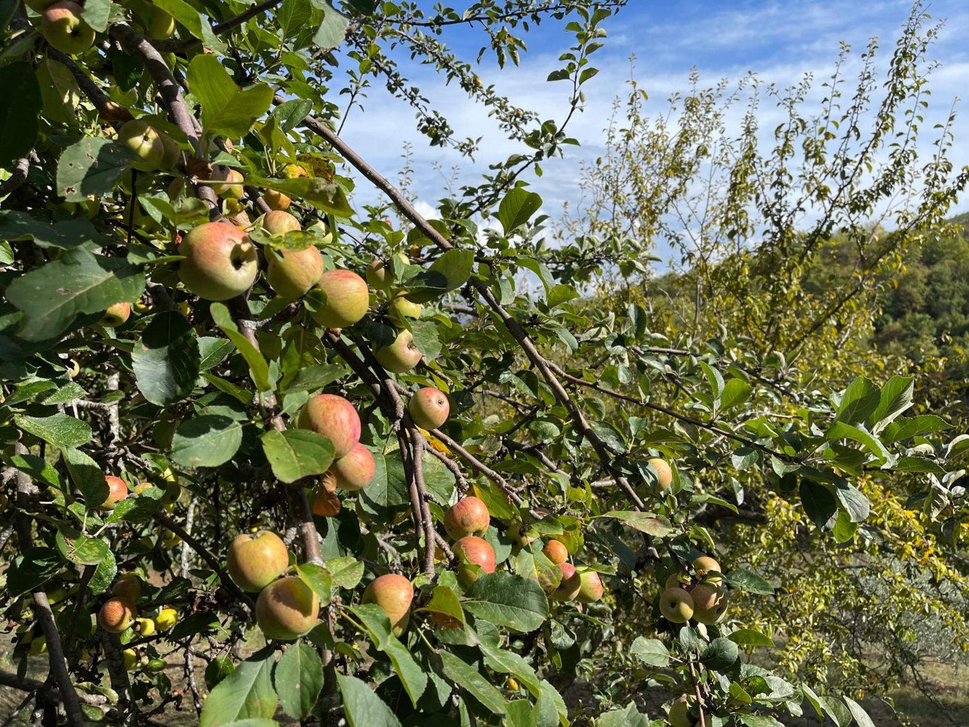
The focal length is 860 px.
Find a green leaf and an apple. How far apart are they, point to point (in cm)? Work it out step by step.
Green leaf: at (166, 358), depth ≈ 72.2 cm
Apple: at (218, 260), depth ≈ 65.9 cm
Difference in the image plane ≈ 9.7 cm
Depth difference = 72.2 - 65.9 = 6.3 cm
Distance = √(difference in the image plane² + depth difference²) = √(9.7² + 6.3²) = 11.6 cm
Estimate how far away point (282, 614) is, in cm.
63.5
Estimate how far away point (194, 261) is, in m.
0.653
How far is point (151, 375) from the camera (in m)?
0.710
